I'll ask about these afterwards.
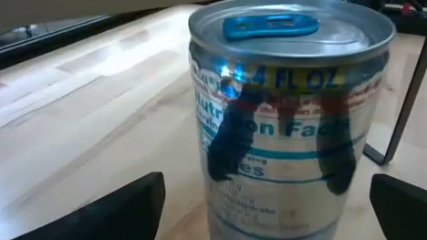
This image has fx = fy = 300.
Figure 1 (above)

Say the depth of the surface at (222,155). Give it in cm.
7.8

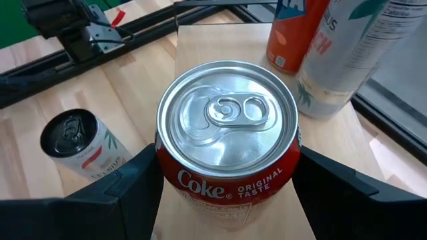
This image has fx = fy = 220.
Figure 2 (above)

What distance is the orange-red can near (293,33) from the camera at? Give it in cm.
20.8

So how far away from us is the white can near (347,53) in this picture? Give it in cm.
15.1

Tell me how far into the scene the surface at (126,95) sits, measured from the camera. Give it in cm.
42.9

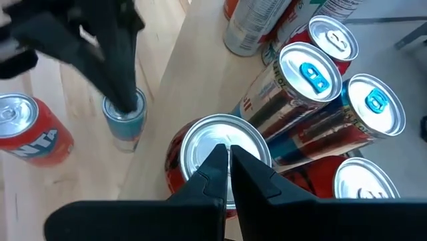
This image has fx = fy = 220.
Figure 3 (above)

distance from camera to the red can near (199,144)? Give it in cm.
12.2

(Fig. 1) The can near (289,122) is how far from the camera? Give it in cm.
6.4

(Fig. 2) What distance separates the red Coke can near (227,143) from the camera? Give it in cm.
8.1

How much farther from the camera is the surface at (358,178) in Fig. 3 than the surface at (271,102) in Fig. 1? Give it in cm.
8.4

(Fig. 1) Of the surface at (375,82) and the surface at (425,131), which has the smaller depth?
surface at (375,82)

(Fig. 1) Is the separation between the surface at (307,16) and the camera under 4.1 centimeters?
No

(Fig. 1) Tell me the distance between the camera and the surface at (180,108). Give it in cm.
29.5

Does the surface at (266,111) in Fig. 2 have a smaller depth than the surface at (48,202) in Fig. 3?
Yes

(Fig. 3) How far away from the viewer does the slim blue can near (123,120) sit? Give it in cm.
25.5

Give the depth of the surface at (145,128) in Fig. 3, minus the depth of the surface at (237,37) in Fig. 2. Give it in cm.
-5.1

